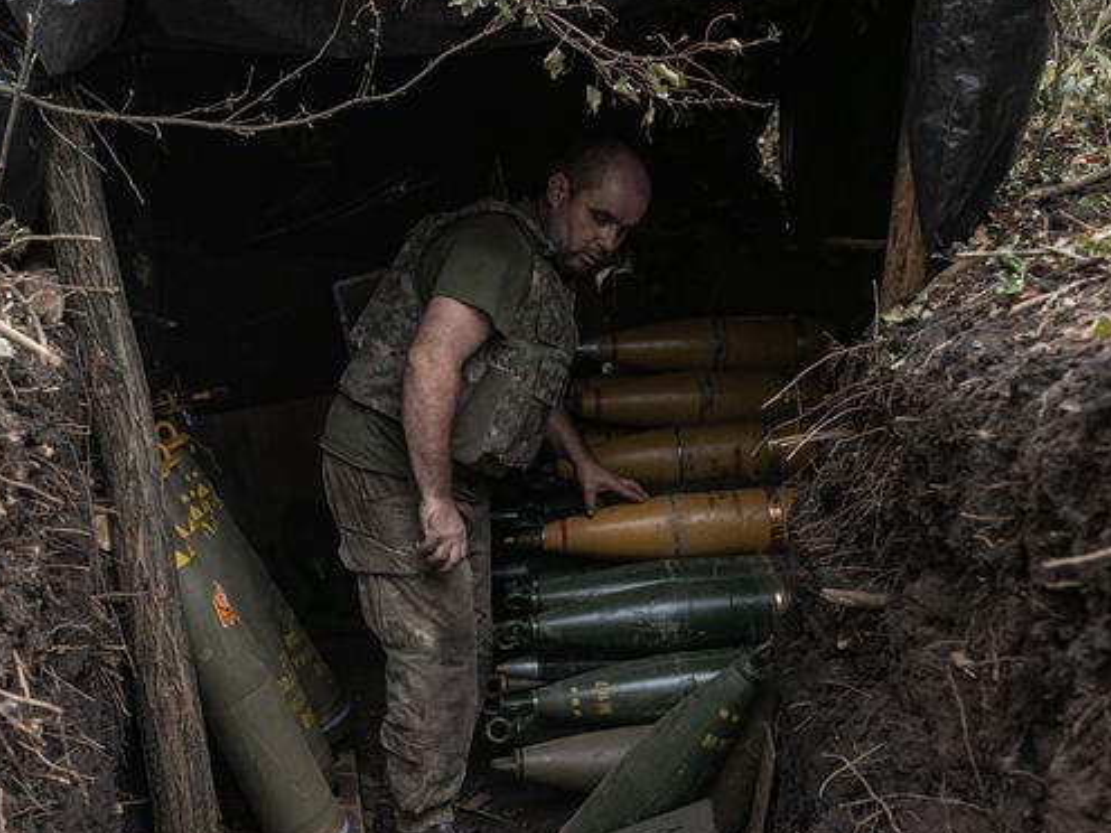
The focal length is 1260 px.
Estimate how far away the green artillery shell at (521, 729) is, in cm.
462.1
